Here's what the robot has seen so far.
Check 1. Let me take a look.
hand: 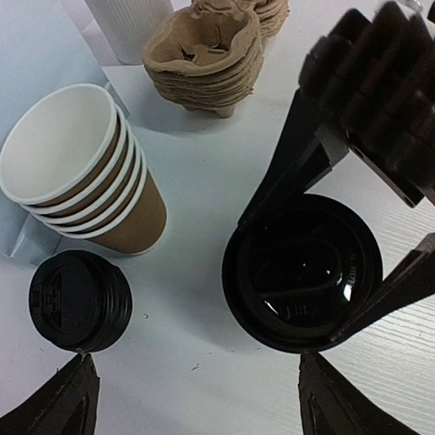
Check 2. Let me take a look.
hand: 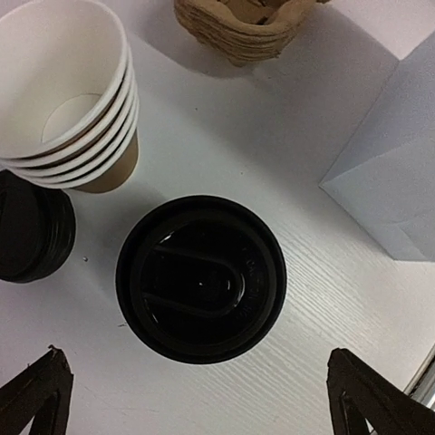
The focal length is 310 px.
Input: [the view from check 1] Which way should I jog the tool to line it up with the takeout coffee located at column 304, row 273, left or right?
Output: right
